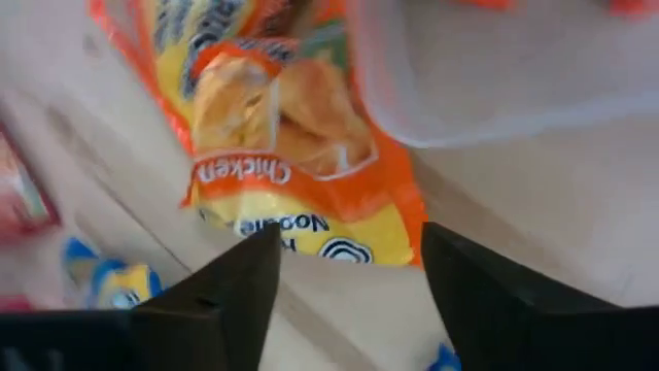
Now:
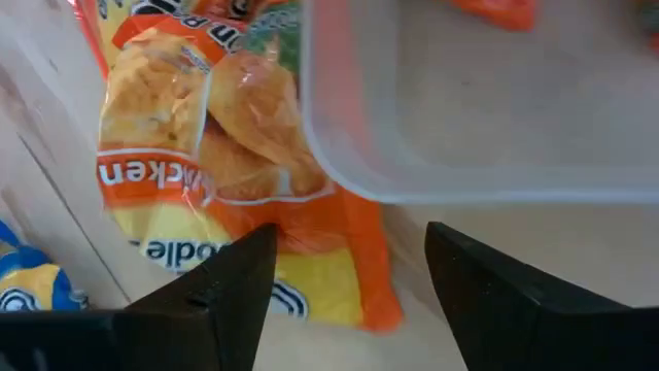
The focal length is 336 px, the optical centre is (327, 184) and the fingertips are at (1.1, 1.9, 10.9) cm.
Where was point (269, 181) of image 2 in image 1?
[331, 157]
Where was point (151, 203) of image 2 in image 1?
[237, 192]
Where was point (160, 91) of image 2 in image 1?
[231, 104]
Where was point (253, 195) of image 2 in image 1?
[323, 170]
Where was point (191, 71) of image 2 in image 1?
[254, 84]
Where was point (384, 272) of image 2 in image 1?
[422, 219]
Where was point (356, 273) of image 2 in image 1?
[403, 223]
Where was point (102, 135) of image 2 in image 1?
[195, 145]
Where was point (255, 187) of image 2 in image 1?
[324, 163]
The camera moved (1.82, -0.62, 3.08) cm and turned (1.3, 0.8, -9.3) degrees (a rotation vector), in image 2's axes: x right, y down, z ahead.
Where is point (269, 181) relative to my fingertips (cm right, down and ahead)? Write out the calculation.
In image 1: (331, 157)
Lens distortion: small
Corrected for the turn = (331, 157) rotated by (-1.3, -0.8, 9.3) degrees = (330, 165)
Disparity in x = 330 - 269 = 61 px
Pixels from centre = 330 - 327 = 3 px
Depth = (focal length × move right - pixels from centre × move ahead) / disparity = (336 × 1.82 - 3 × 3.08) / 61 = (611.52 - 9.24) / 61 = 602.28 / 61 = 9.9 cm
Right of the camera = (x - centre x) × depth / focal length = (269 - 327) × 9.9 / 336 = -1.7 cm
Down from the camera = (y - centre y) × depth / focal length = (181 - 184) × 9.9 / 336 = -0.1 cm
Offset = (right, down, depth) - fingertips = (-1.7, -0.1, 9.9) - (1.1, 1.9, 10.9) = (-2.8, -2.0, -1.0) cm
Is that point where the fingertips would close? no
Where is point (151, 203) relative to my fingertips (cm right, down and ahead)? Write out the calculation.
In image 1: (237, 192)
Lens distortion: small
Corrected for the turn = (237, 192) rotated by (-1.3, -0.8, 9.3) degrees = (231, 185)
Disparity in x = 231 - 151 = 80 px
Pixels from centre = 231 - 327 = -96 px
Depth = (focal length × move right - pixels from centre × move ahead) / disparity = (336 × 1.82 - (-96) × 3.08) / 80 = (611.52 - (-295.68)) / 80 = 907.2 / 80 = 11.3 cm
Right of the camera = (x - centre x) × depth / focal length = (151 - 327) × 11.3 / 336 = -5.9 cm
Down from the camera = (y - centre y) × depth / focal length = (203 - 184) × 11.3 / 336 = 0.6 cm
Offset = (right, down, depth) - fingertips = (-5.9, 0.6, 11.3) - (1.1, 1.9, 10.9) = (-7.0, -1.3, 0.4) cm
Is that point where the fingertips would close? no
